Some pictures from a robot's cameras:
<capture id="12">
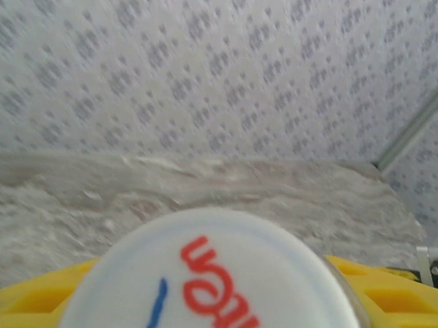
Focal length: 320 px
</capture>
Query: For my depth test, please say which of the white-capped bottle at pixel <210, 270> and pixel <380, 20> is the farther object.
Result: Pixel <380, 20>
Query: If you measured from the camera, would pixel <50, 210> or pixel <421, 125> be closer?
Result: Pixel <50, 210>
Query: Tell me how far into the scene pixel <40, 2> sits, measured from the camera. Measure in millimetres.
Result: About 447 mm
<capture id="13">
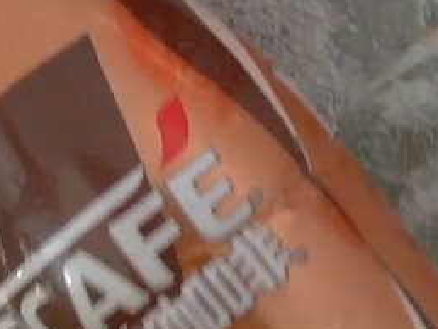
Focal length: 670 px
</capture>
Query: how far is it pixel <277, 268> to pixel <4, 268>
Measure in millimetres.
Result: About 32 mm
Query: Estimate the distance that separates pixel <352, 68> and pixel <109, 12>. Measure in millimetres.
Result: About 55 mm
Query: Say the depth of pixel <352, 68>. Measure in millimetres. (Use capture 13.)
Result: About 125 mm
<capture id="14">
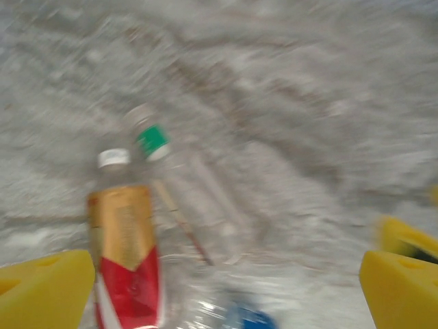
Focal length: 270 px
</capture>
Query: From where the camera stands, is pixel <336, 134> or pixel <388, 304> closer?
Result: Pixel <388, 304>
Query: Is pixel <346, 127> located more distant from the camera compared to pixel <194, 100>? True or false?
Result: True
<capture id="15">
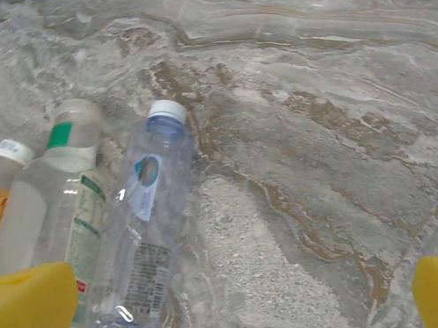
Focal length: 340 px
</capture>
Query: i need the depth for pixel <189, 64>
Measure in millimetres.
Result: About 374 mm
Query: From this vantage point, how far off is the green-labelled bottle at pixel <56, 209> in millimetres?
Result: About 256 mm
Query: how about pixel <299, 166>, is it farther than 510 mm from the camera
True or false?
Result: False
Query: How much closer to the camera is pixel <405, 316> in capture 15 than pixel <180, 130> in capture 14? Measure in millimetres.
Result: 134 mm
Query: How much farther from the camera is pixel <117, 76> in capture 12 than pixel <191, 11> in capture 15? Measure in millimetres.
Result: 146 mm
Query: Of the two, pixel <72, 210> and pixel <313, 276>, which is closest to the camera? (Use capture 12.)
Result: Pixel <313, 276>
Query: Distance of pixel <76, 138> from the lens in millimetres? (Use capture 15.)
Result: About 300 mm
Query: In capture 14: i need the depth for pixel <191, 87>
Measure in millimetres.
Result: About 383 mm
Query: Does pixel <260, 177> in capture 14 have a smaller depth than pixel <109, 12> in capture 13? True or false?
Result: False
